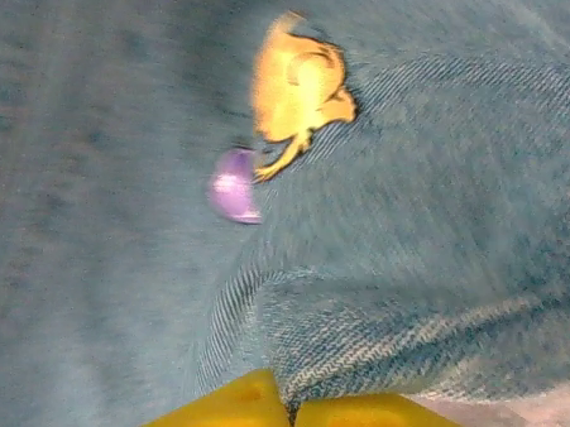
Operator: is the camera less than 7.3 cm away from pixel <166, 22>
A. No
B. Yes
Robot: A
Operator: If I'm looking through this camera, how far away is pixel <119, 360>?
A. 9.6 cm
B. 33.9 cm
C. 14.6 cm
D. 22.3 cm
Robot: D
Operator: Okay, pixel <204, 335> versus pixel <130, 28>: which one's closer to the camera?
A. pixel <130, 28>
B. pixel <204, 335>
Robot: A
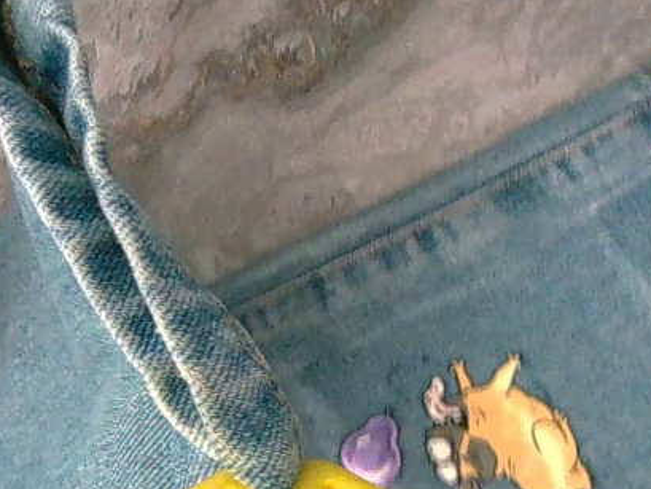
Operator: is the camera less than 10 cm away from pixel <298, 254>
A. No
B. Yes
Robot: A
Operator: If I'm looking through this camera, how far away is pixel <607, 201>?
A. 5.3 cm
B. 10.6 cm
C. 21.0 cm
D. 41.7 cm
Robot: C
